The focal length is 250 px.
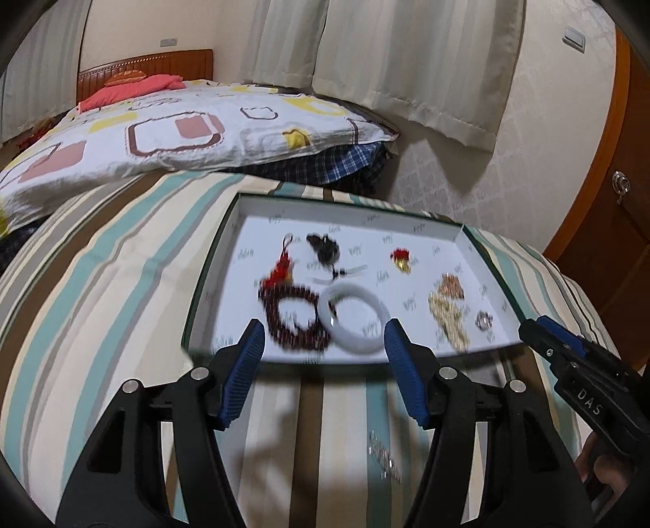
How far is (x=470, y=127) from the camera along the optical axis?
0.59 meters

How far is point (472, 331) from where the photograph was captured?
0.23 m

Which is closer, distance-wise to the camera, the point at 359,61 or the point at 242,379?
the point at 242,379

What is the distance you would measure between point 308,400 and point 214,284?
0.422 ft

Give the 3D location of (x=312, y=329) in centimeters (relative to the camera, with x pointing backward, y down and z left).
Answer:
(-19.6, 5.4, 1.0)

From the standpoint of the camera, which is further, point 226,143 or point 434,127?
point 434,127

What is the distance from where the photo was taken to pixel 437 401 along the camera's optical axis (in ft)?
0.21

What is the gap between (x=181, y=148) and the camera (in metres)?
0.46

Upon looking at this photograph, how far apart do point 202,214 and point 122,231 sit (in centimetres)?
11.4

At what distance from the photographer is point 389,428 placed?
0.493 feet

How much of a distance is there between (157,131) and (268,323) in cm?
58.7

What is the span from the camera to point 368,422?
153 mm

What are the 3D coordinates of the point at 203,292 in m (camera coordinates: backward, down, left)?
(-0.183, 0.024, 0.097)

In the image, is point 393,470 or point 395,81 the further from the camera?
point 395,81

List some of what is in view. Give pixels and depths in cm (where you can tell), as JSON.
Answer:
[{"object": "rose-gold chain", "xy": [451, 286]}, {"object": "white-lined tray", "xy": [325, 228], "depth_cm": 31.8}, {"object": "dark red bead bracelet", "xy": [301, 341]}, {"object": "striped cloth", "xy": [122, 284], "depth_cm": 18.8}, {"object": "white bangle", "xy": [354, 289]}, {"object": "gold chain", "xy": [447, 321]}]

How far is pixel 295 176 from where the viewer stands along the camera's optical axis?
2.444 feet

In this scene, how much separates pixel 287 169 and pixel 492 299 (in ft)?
2.09

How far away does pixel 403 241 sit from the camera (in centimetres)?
33.0
